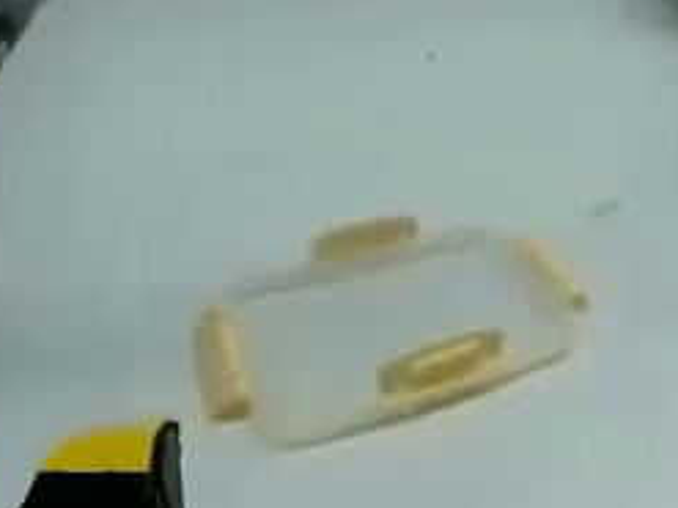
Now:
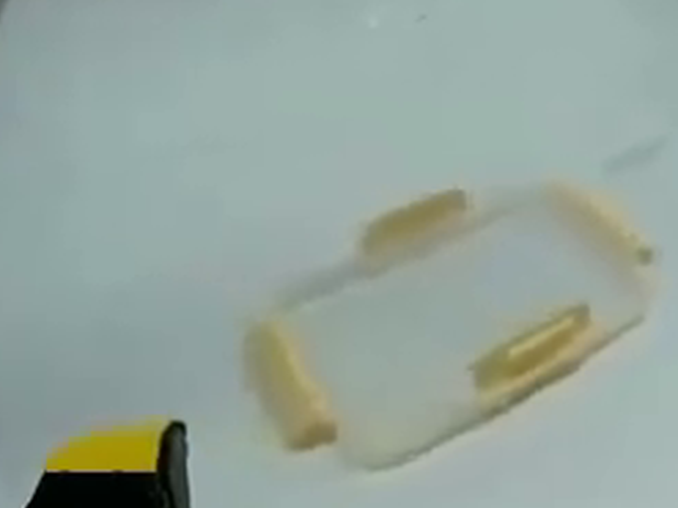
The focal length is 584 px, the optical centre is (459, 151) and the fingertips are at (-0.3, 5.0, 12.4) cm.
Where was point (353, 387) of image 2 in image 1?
[278, 375]
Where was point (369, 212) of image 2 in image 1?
[328, 224]
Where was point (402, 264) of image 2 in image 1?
[349, 277]
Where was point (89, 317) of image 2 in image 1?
[71, 291]
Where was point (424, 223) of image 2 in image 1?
[374, 243]
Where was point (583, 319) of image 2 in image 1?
[493, 344]
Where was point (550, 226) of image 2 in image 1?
[491, 264]
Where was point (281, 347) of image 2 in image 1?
[224, 332]
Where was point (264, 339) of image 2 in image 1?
[212, 324]
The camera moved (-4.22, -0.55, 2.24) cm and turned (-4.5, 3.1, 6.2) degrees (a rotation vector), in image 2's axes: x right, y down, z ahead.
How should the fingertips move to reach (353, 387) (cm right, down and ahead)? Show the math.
In image 1: (278, 375)
Lens distortion: too large to triangulate
Depth by eye ≈ 23.8 cm
Right of the camera ≈ -4.6 cm
Down from the camera ≈ 10.3 cm
From the fingertips = (right, down, depth) - fingertips = (-4.6, 10.3, 23.8) - (-0.3, 5.0, 12.4) = (-4.3, 5.3, 11.4) cm
Between the fingers? no
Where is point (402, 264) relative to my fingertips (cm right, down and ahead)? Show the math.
In image 1: (349, 277)
Lens distortion: small
Without the rotation = (349, 277) rotated by (4.5, -3.1, -6.2) degrees = (330, 244)
Disparity in x = 330 - 402 = -72 px
Pixels from centre = 330 - 459 = -129 px
Depth = (focal length × move right - pixels from centre × move ahead) / disparity = (584 × (-4.22) - (-129) × 2.24) / (-72) = (-2464.48 - (-288.96)) / (-72) = -2175.52 / (-72) = 30.2 cm
Right of the camera = (x - centre x) × depth / focal length = (402 - 459) × 30.2 / 584 = -2.9 cm
Down from the camera = (y - centre y) × depth / focal length = (264 - 151) × 30.2 / 584 = 5.8 cm
From the fingertips = (right, down, depth) - fingertips = (-2.9, 5.8, 30.2) - (-0.3, 5.0, 12.4) = (-2.6, 0.8, 17.8) cm
Between the fingers? no
